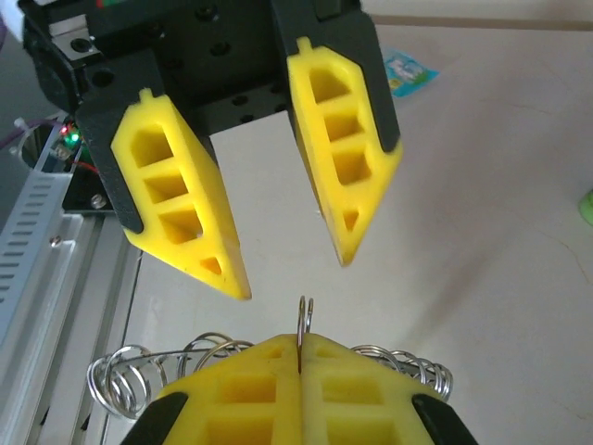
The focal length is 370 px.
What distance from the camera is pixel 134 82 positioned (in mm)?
103

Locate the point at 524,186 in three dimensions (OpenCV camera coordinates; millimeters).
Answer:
(252, -39, 395)

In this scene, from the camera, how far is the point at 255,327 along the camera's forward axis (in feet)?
0.973

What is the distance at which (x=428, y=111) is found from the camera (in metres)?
0.457

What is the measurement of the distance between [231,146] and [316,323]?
8.57 inches

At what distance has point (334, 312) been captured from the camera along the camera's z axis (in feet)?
1.004

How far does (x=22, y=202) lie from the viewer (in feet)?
1.155

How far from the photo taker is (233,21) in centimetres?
10.8

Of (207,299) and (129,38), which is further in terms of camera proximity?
(207,299)

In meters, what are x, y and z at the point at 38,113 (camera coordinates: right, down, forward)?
(-0.298, -0.127, 0.419)

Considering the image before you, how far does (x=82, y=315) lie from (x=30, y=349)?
4.1 cm

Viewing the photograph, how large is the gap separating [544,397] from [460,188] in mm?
204

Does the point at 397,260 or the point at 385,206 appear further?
the point at 385,206

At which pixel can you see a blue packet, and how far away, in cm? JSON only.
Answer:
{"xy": [408, 69], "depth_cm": 47.5}

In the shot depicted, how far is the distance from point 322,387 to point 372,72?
0.271ft

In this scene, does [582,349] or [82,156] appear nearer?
[582,349]

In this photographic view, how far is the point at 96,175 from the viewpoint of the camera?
361 millimetres

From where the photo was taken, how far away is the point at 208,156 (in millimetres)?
138
